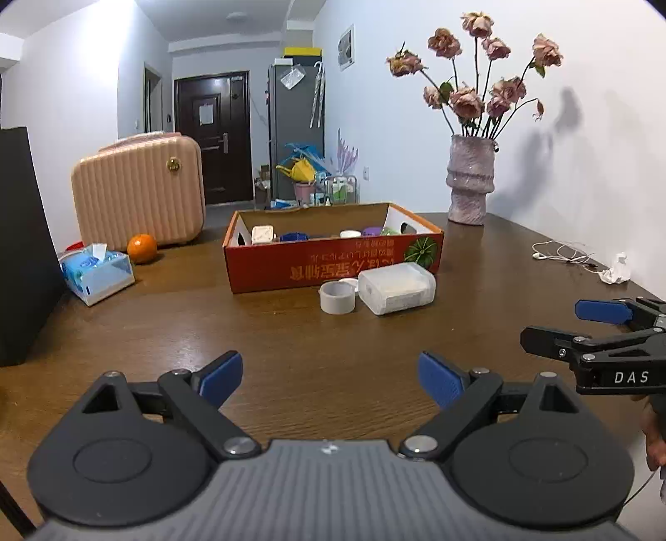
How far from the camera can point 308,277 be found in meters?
0.443

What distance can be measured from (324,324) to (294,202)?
2842 millimetres

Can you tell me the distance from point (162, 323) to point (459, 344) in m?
0.364

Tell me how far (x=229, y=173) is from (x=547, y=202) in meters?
4.649

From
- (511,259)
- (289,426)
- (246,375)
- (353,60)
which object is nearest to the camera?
(289,426)

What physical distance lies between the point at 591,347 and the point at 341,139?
2704 millimetres

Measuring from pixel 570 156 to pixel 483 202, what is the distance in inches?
11.64

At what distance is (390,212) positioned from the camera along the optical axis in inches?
25.59

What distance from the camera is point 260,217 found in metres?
0.613

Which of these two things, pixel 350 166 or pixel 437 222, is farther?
pixel 350 166

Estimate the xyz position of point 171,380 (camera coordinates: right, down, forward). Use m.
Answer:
(-0.049, 0.032, 0.082)

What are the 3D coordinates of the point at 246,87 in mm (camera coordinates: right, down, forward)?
(-1305, -2925, 4014)

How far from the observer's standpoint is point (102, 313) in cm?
37.1

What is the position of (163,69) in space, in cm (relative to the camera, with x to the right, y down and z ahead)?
(-234.7, -290.0, 314.6)

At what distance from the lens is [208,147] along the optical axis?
427.0cm

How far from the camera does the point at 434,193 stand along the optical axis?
1328 mm

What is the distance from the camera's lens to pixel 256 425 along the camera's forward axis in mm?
228

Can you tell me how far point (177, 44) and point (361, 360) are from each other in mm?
5089

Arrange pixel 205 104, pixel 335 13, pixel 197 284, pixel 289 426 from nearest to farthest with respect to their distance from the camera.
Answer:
pixel 289 426, pixel 197 284, pixel 335 13, pixel 205 104

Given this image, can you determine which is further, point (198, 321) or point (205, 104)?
point (205, 104)

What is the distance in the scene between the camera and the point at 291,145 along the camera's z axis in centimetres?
277.6

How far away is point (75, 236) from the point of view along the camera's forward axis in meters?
2.269

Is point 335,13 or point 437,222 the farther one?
point 335,13
